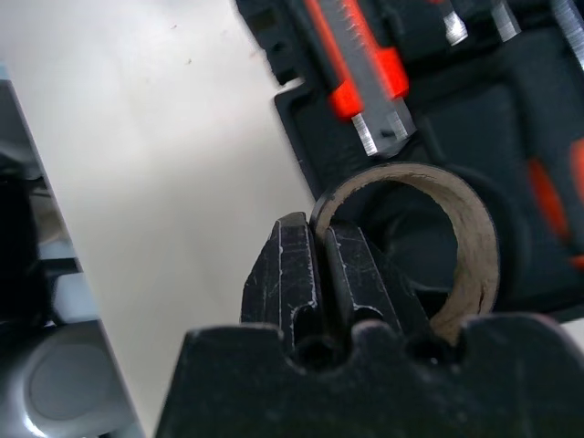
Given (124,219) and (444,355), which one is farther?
(124,219)

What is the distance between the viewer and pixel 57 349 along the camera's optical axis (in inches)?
10.95

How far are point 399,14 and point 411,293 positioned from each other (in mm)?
116

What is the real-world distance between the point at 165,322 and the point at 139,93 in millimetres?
112

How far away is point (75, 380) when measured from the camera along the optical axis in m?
0.27

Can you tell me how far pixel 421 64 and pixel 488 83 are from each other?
0.03 metres

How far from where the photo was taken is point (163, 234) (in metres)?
0.16

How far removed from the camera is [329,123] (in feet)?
0.44

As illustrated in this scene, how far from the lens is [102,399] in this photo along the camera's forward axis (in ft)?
0.91

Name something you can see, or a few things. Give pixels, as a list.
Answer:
- tape roll (429, 237)

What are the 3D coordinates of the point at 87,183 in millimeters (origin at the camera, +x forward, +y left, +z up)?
(172, 97, 17)

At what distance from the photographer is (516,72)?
134 millimetres

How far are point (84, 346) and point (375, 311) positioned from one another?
30.2 centimetres

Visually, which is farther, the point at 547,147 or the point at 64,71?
the point at 64,71

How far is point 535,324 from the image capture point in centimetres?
6.4

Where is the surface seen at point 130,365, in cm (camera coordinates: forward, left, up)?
(15.6, 6.8, -6.4)

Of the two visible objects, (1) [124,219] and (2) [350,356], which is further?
(1) [124,219]

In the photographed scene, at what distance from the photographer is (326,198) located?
4.40 inches
